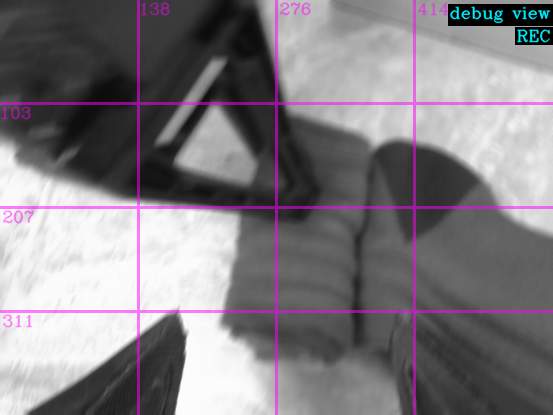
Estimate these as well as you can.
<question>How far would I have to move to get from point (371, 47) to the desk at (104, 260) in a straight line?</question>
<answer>0.192 m</answer>
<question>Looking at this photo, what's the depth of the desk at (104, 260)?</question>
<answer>0.179 m</answer>
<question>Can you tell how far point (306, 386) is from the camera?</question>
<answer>0.132 m</answer>
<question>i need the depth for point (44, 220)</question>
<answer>0.201 m</answer>
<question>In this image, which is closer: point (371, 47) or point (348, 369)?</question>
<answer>point (348, 369)</answer>
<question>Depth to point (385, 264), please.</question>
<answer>0.135 m</answer>
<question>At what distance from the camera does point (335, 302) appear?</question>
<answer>0.120 m</answer>
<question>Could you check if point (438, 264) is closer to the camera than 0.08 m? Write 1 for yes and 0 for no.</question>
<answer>0</answer>
